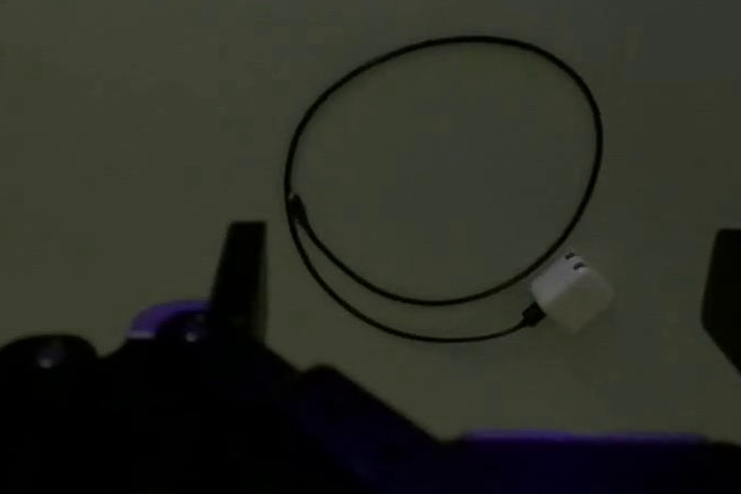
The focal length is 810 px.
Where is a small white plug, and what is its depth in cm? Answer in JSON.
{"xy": [572, 292], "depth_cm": 57.9}
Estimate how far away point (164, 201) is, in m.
0.516
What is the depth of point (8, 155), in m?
0.483
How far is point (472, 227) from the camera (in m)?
0.571
